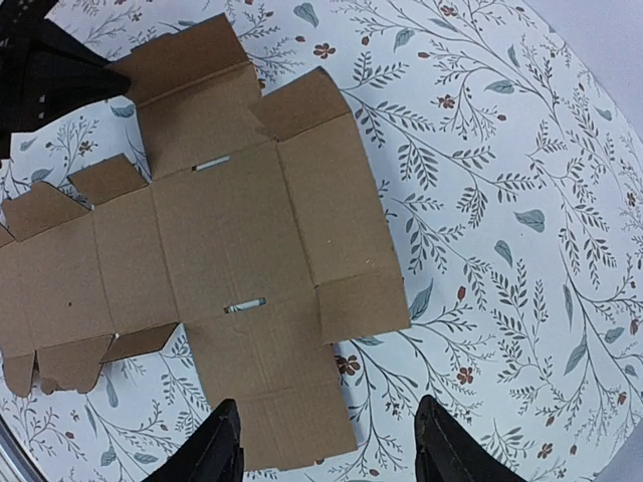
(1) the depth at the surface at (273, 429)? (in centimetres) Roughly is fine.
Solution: About 22 centimetres from the camera.
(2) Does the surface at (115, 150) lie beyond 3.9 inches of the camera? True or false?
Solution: True.
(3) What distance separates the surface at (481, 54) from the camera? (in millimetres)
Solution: Around 255 millimetres.
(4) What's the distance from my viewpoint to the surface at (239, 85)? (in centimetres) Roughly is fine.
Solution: Somewhere near 23 centimetres.
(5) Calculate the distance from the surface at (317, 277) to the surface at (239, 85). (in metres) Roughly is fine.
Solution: They're about 0.15 metres apart.
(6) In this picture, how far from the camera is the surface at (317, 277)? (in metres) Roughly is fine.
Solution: Somewhere near 0.23 metres.
